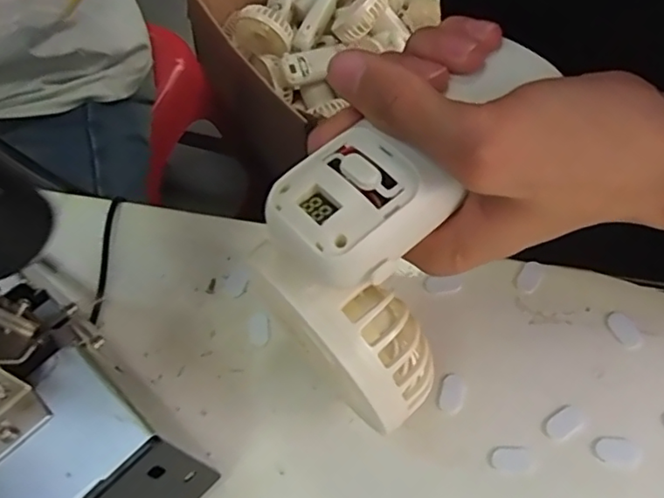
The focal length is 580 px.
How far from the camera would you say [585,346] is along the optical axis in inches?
10.35

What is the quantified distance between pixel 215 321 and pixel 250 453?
67 mm

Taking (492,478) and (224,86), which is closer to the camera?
(492,478)

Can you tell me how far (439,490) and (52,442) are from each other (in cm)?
14.9

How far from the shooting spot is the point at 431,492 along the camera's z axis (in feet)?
0.798

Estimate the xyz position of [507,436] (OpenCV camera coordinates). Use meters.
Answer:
(0.076, 0.081, 0.249)

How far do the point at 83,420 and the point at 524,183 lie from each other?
15.8cm

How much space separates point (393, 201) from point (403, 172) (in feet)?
0.033

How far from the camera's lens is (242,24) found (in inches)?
33.37

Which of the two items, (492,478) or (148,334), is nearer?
(492,478)

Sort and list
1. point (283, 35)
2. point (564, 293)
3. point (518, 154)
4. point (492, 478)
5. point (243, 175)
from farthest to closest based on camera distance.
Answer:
point (243, 175) → point (283, 35) → point (564, 293) → point (492, 478) → point (518, 154)

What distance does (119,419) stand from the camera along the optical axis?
19.4 cm

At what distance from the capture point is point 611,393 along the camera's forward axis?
251 mm

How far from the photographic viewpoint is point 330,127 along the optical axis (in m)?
0.200

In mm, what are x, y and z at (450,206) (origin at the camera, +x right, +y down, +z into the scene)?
(39, -14, 188)

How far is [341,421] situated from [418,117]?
5.92 inches

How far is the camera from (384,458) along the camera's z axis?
0.826 feet

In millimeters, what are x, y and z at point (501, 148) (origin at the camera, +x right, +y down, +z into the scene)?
(46, -27, 157)

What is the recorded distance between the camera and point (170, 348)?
290mm

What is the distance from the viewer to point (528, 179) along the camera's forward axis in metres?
0.163

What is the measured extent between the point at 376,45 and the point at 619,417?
2.179 feet

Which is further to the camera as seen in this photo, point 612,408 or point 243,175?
point 243,175

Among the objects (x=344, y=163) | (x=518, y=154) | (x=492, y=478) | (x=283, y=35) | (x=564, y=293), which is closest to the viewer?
(x=518, y=154)
